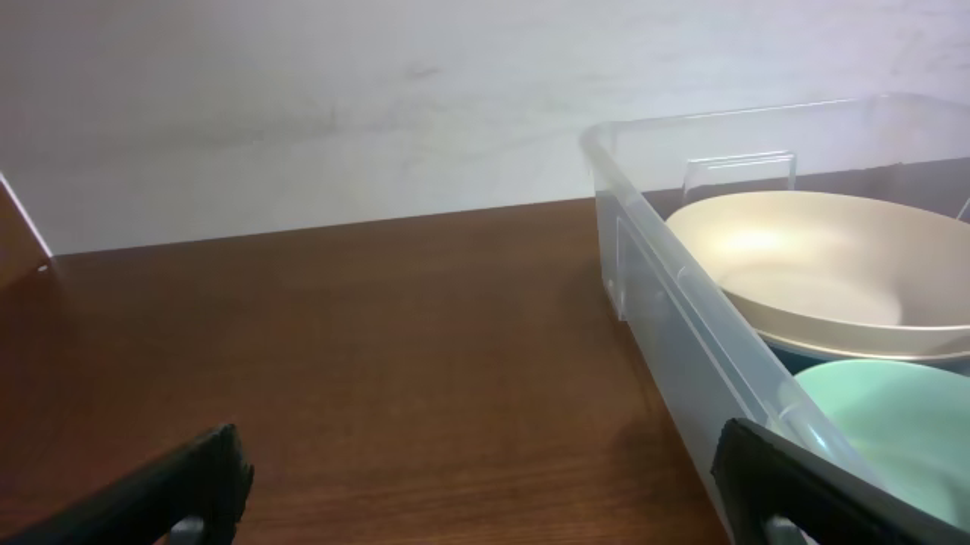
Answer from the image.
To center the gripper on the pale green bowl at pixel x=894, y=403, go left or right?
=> right
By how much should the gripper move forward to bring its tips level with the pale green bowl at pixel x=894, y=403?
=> 11.0 cm
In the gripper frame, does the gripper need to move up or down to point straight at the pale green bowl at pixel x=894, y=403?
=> down
